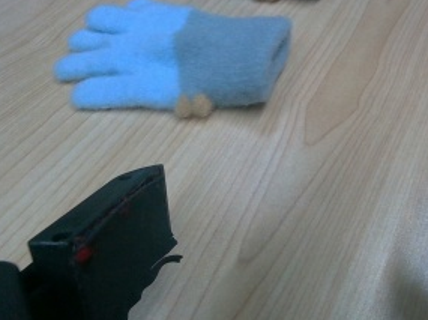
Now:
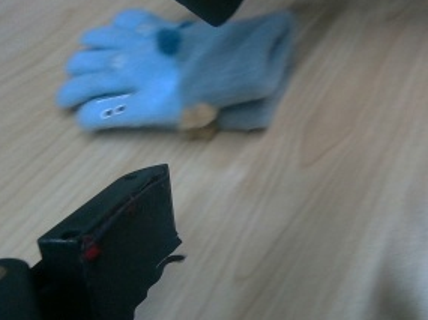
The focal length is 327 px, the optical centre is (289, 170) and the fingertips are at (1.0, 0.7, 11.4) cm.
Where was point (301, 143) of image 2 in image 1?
[304, 121]
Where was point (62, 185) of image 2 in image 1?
[53, 167]
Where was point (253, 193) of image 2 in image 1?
[255, 172]
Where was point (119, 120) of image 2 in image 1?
[114, 99]
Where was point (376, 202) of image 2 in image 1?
[384, 180]
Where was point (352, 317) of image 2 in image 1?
[364, 297]
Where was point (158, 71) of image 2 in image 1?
[158, 59]
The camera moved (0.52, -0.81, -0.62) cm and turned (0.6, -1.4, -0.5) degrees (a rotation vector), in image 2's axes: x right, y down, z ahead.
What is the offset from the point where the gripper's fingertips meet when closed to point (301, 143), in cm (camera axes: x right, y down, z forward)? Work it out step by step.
Same point in image 1: (304, 121)
Lens distortion: small
Corrected for the turn = (304, 121) rotated by (-0.6, 1.4, 0.5) degrees = (312, 125)
Shift in y = 125 - 143 = -18 px
Pixels from centre = 125 - 170 = -45 px
Depth = (focal length * move down - pixels from centre * move ahead) / shift = (327 * (-0.81) - (-45) * (-0.62)) / (-18) = (-264.87 - 27.9) / (-18) = -292.77 / (-18) = 16.3 cm
Right of the camera = (x - centre x) * depth / focal length = (301 - 289) * 16.3 / 327 = 0.6 cm
Down from the camera = (y - centre y) * depth / focal length = (143 - 170) * 16.3 / 327 = -1.3 cm
From the fingertips = (right, down, depth) - fingertips = (0.6, -1.3, 16.3) - (1.0, 0.7, 11.4) = (-0.4, -2.0, 4.9) cm
Between the fingers? no
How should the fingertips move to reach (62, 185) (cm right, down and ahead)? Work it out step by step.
Same point in image 1: (53, 167)
Lens distortion: small
Corrected for the turn = (53, 167) rotated by (-0.6, 1.4, 0.5) degrees = (65, 168)
Shift in y = 168 - 185 = -17 px
Pixels from centre = 168 - 170 = -2 px
Depth = (focal length * move down - pixels from centre * move ahead) / shift = (327 * (-0.81) - (-2) * (-0.62)) / (-17) = (-264.87 - 1.24) / (-17) = -266.11 / (-17) = 15.7 cm
Right of the camera ≈ -11.1 cm
Down from the camera ≈ 0.7 cm
From the fingertips = (right, down, depth) - fingertips = (-11.1, 0.7, 15.7) - (1.0, 0.7, 11.4) = (-12.1, 0.0, 4.3) cm
Between the fingers? no
